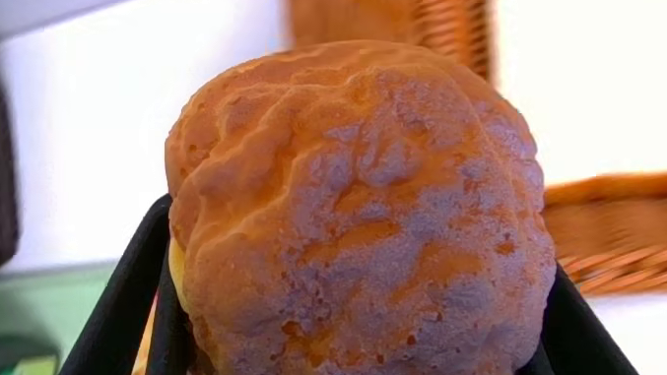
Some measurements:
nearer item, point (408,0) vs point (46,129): point (408,0)
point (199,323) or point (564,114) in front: point (199,323)
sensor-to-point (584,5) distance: 26.9 cm
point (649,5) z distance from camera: 26.1 cm
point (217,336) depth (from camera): 8.7 cm
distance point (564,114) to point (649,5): 5.1 cm
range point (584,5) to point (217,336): 23.4 cm
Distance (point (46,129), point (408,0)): 24.4 cm
